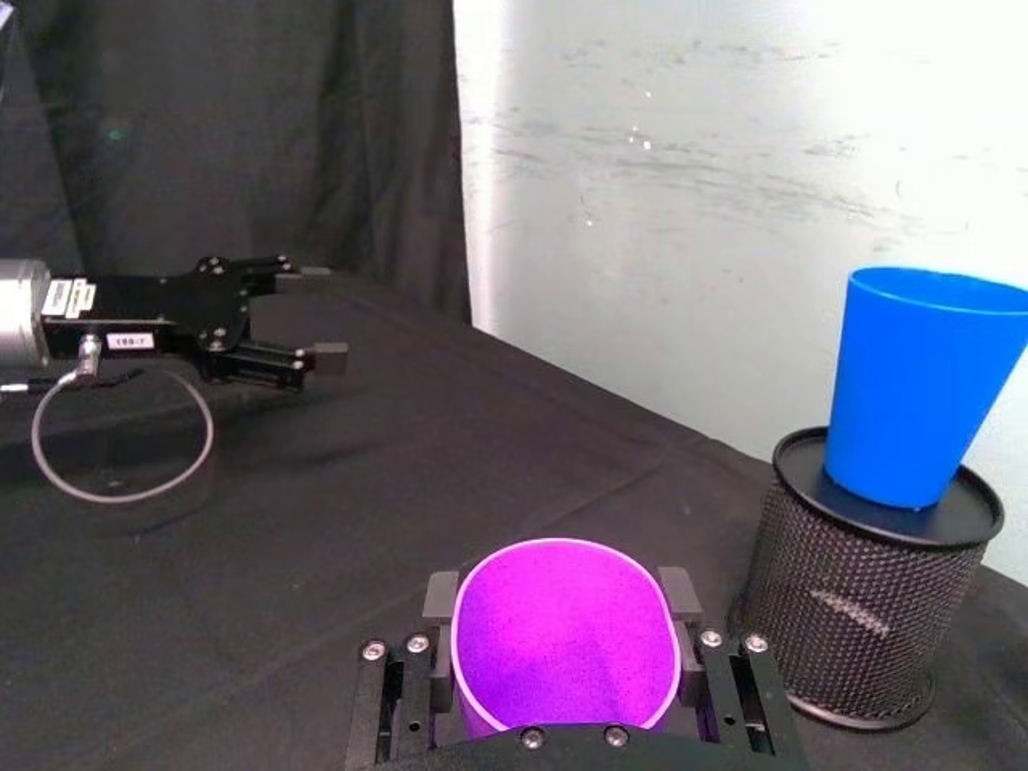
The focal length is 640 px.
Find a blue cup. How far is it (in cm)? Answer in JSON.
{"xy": [934, 341], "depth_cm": 20.7}
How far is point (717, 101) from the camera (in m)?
0.718
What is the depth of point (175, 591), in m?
0.313
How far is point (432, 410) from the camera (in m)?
0.508
